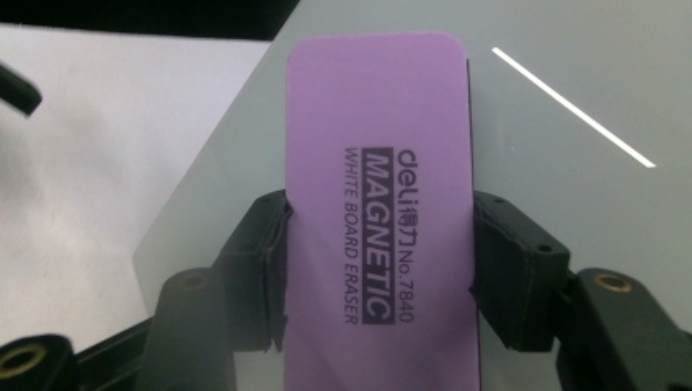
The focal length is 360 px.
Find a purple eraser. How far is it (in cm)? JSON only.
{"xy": [382, 331], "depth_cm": 8.8}
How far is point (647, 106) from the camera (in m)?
0.11
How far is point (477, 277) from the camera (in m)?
0.09
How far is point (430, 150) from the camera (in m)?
0.09
